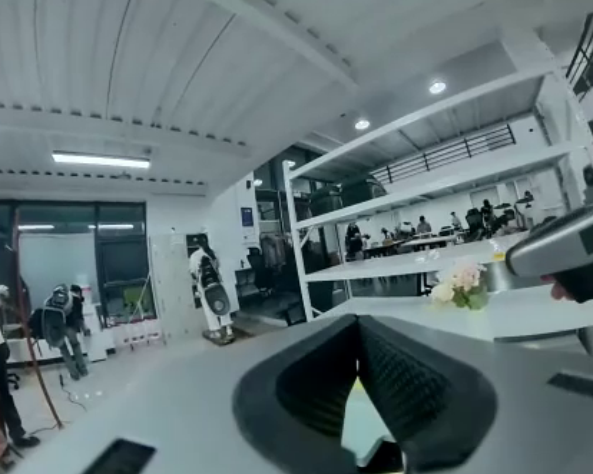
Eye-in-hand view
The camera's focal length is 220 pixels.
Calculate the distance from the spot at (262, 149) to the spot at (460, 42). [m] Format: JSON
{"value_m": 2.64}

camera to the spot at (300, 39) distance pls
[m] Format: JSON
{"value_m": 1.20}

closer one? the spot at (262, 149) / the spot at (451, 135)
Format: JSON
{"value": "spot at (451, 135)"}

How far is the spot at (460, 42) from me, looking through this camera? [m] Format: JSON
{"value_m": 1.01}

Can you tell how far the spot at (357, 268) is from the camera? [m] Format: JSON
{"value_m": 1.46}

From where this photo was taken, how far away is the spot at (181, 261)? [m] Format: JSON
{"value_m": 3.74}

If you measured straight from the spot at (357, 268) to the spot at (300, 39) with a ruler, what would you get? [m] Format: JSON
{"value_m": 1.72}

distance camera the spot at (172, 139)
[m] Format: JSON
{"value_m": 2.44}

